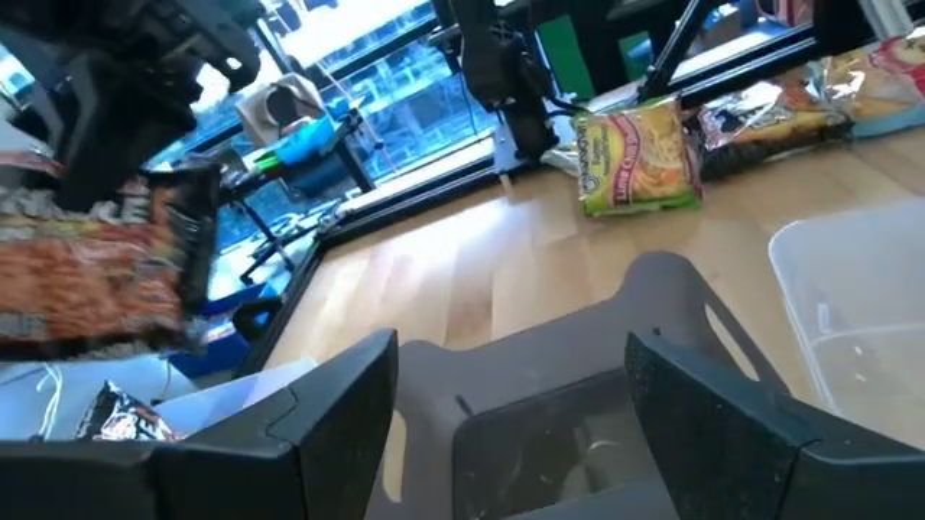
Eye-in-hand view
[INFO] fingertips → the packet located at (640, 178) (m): 0.376
